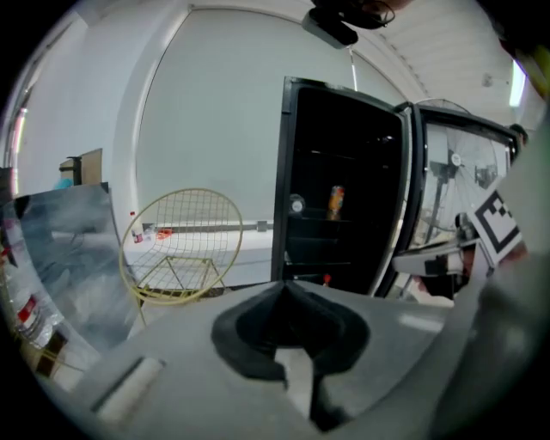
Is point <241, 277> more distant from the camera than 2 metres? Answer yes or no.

no

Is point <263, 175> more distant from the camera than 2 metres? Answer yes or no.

no

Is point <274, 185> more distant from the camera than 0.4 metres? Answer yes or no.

yes

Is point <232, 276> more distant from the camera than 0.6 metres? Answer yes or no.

yes

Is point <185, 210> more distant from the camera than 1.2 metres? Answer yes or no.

no

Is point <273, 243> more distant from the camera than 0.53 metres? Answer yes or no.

no

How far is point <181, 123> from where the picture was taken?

0.596 metres

